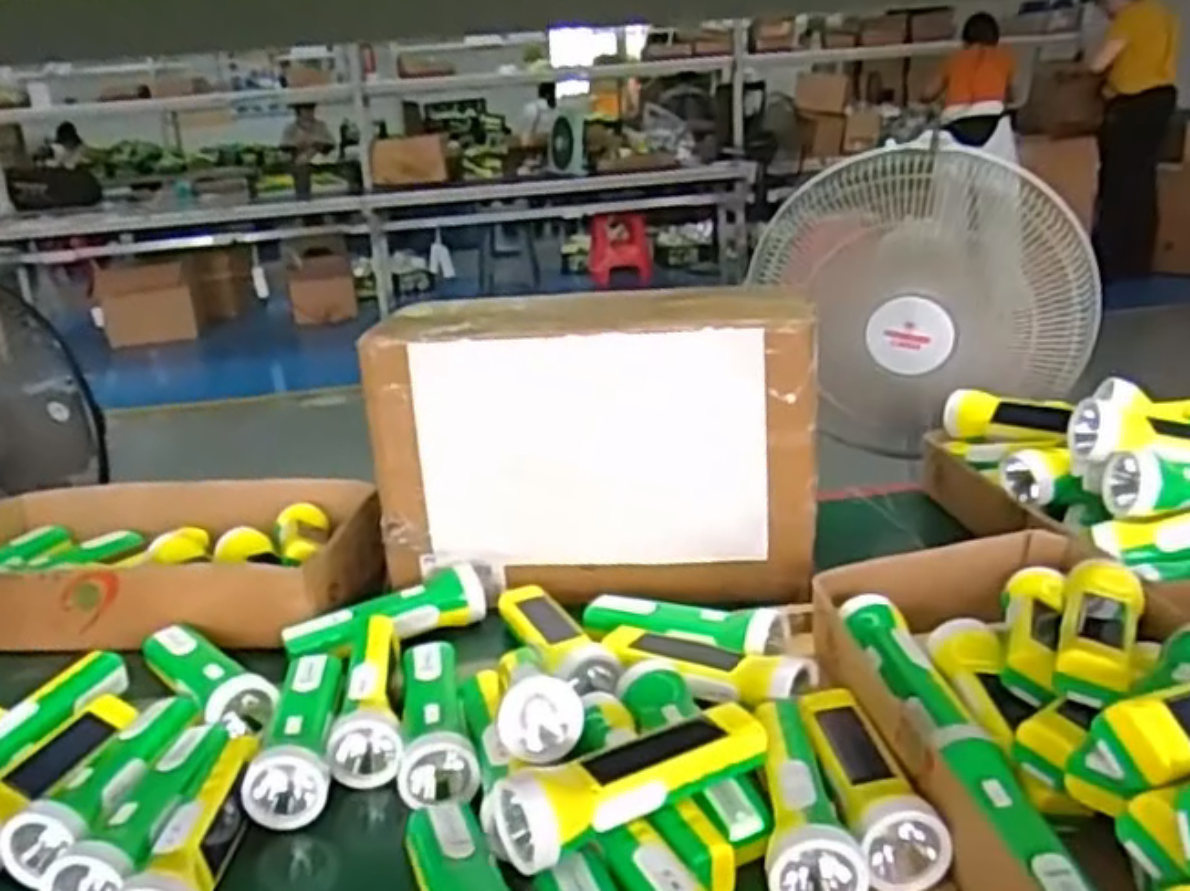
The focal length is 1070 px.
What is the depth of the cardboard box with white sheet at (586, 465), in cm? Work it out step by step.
Edges: (370, 445), (817, 445)
Physical size ≈ 40.7 cm
Apparent size = 817 − 370 = 447 px
Distance = focal length × physical size ÷ apparent size = 1070 × 40.7 ÷ 447 = 97.4 cm
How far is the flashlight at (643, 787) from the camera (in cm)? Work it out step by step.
Edges: (495, 838), (750, 713)
Physical size ≈ 16.9 cm
Apparent size = √((750 − 495)² + (838 − 713)²) = 284 px
Distance = focal length × physical size ÷ apparent size = 1070 × 16.9 ÷ 284 = 63.7 cm
